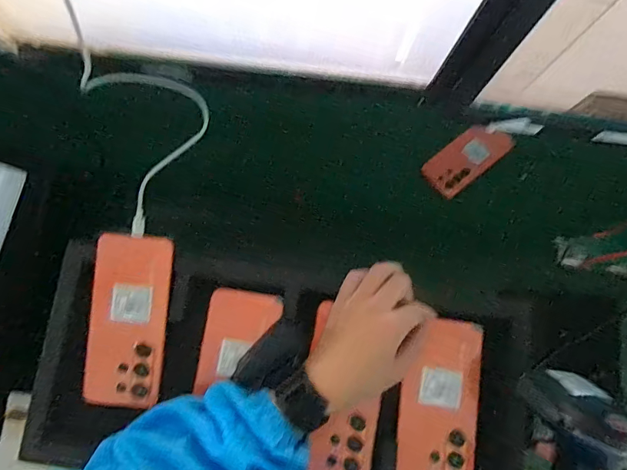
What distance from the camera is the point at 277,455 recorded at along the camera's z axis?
36.9 cm

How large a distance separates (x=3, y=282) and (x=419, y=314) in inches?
23.07

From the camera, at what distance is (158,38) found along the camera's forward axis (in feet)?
1.22

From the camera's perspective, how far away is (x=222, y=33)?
39.5 centimetres

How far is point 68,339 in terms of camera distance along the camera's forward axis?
1.519ft

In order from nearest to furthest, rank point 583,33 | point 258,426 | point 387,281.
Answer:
point 583,33 → point 258,426 → point 387,281

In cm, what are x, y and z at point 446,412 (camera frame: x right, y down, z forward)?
(13.5, 17.9, 44.5)

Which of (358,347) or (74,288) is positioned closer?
(358,347)

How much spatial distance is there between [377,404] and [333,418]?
47mm

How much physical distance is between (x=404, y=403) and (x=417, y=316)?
3.73 inches

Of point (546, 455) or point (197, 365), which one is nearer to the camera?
point (546, 455)

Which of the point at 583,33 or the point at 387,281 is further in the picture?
the point at 387,281

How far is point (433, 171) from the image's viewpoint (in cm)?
82.4

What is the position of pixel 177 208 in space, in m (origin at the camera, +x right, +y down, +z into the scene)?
(-0.145, -0.028, 0.472)

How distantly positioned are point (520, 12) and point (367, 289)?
0.850 ft

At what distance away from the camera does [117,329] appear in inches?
17.86

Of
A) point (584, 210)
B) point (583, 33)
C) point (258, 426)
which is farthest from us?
point (584, 210)

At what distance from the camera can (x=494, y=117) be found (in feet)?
1.18

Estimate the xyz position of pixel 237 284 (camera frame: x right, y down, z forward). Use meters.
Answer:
(-0.086, 0.056, 0.496)

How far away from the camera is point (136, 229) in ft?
1.51

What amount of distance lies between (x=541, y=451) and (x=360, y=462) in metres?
0.16

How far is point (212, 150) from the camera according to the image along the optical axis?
1.589 ft

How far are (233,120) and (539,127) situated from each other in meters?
0.30
